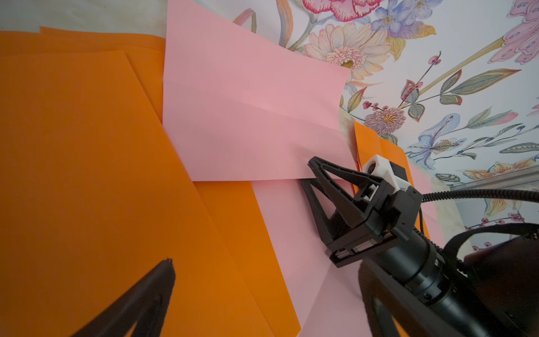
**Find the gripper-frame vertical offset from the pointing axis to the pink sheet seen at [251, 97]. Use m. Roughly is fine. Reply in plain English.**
The up/down offset of the pink sheet seen at [251, 97] from the tool axis, in the gripper frame, is 0.05 metres up.

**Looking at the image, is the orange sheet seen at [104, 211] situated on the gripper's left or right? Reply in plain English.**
The orange sheet seen at [104, 211] is positioned to the gripper's left.

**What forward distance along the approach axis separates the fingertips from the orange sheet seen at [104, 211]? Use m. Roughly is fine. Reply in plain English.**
In the pointing direction, the distance still to close between the jaws and the orange sheet seen at [104, 211] is 0.04 metres.

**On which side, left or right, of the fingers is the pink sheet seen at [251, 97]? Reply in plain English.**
To center on the pink sheet seen at [251, 97], the arm must translate left.

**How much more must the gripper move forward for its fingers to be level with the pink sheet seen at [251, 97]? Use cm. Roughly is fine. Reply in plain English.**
The forward distance from the fingertips along the gripper's pointing direction to the pink sheet seen at [251, 97] is 20 centimetres.

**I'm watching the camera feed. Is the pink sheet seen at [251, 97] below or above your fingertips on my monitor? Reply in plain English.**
The pink sheet seen at [251, 97] appears above the fingertips in the picture.

